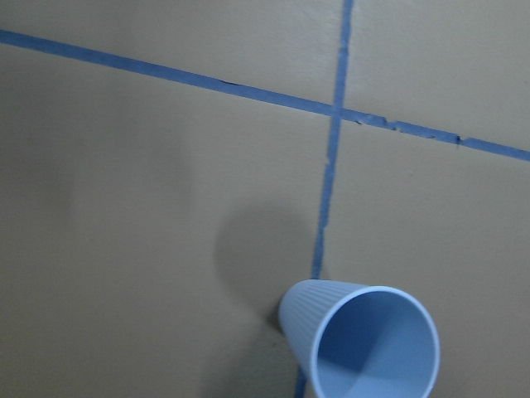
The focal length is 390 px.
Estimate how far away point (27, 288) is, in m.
0.276
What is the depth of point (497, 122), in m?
0.378
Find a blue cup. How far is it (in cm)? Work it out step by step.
Location: (301, 327)
Edge pixels: (286, 338), (438, 338)
Span in the image = 438 - 286 = 152 px
Real span ≈ 10.0 cm
Depth = focal length × real span / span in the image = 390 × 10.0 / 152 = 25.7 cm
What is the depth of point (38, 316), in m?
0.277
